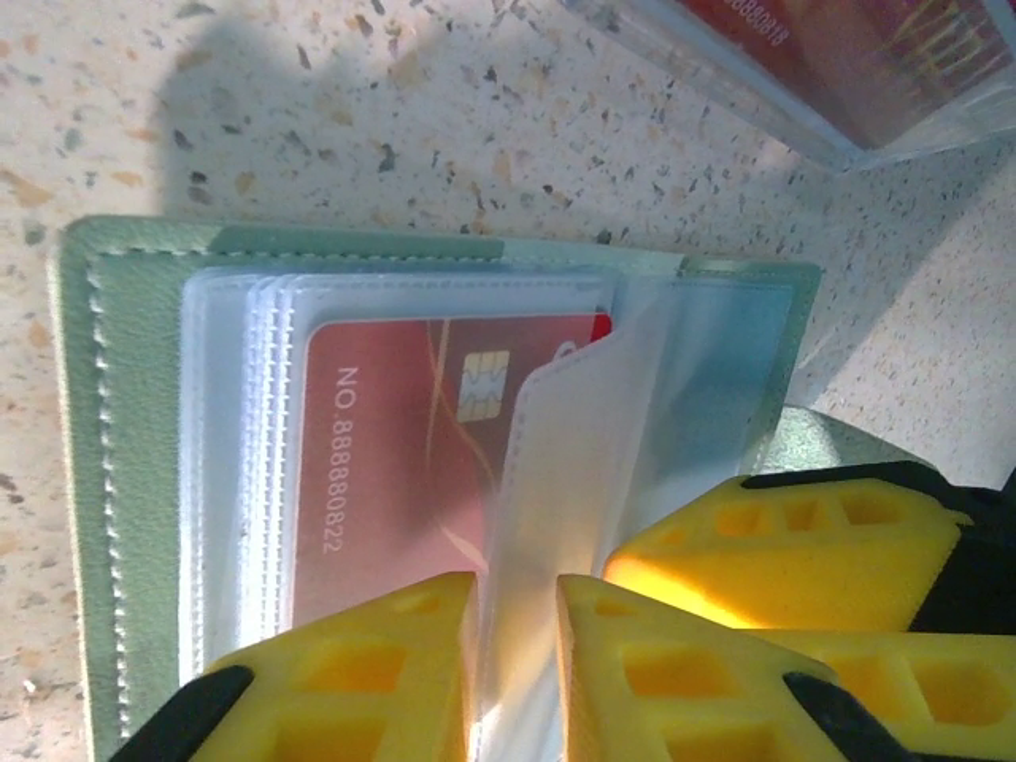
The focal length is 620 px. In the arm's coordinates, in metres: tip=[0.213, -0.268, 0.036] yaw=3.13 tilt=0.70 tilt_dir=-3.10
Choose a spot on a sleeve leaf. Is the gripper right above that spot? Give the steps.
Sleeve leaf: pixel (548, 461)
Spot straight below the gripper: (458, 554)
Error right in the picture ≈ 0.021 m
Error up in the picture ≈ 0.010 m
Picture right, in the arm's axes = (cos(yaw), sin(yaw)) = (cos(3.13), sin(3.13)) = (-1.000, 0.012)
Picture up, in the arm's axes = (-sin(yaw), cos(yaw)) = (-0.012, -1.000)
Move = error right · picture right + error up · picture up = 0.021 · (-1.000, 0.012) + 0.010 · (-0.012, -1.000) = (-0.021, -0.010) m
Goal = tip + move = (0.213, -0.268) + (-0.021, -0.010) = (0.192, -0.278) m
Distance to move = √((-0.021)² + (-0.010)²) = 0.023 m
Lined up (within 0.02 m)? 0.023 ≥ 0.02, so no
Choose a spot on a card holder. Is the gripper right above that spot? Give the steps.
Card holder: pixel (111, 478)
Spot straight below the gripper: (458, 554)
Error right in the picture ≈ -0.042 m
Error up in the picture ≈ 0.029 m
Picture right, in the arm's axes = (cos(yaw), sin(yaw)) = (cos(3.13), sin(3.13)) = (-1.000, 0.012)
Picture up, in the arm's axes = (-sin(yaw), cos(yaw)) = (-0.012, -1.000)
Move = error right · picture right + error up · picture up = -0.042 · (-1.000, 0.012) + 0.029 · (-0.012, -1.000) = (0.042, -0.030) m
Goal = tip + move = (0.213, -0.268) + (0.042, -0.030) = (0.255, -0.298) m
Distance to move = √(0.042² + (-0.030)²) = 0.052 m
Lined up (within 0.02 m)? 0.052 ≥ 0.02, so no
